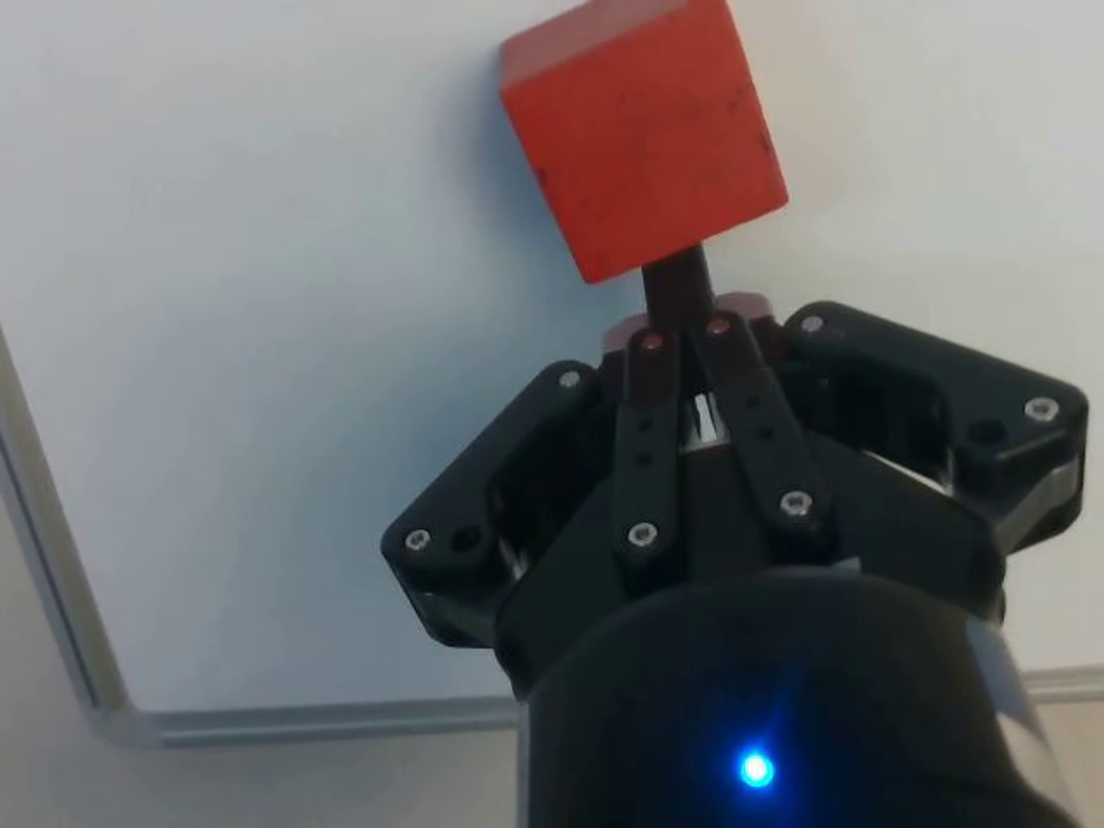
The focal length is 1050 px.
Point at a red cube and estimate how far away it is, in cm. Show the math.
Position in the image: (630, 99)
Opposite edges: (534, 167), (751, 77)
Apparent size = √((751 − 534)² + (167 − 77)²) = 235 px
Actual size ≈ 4.2 cm
Distance from the camera = focal length × actual size ÷ apparent size = 1050 × 4.2 ÷ 235 = 18.8 cm
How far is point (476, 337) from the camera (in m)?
0.307
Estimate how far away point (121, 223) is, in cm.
28.7
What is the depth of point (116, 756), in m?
0.406
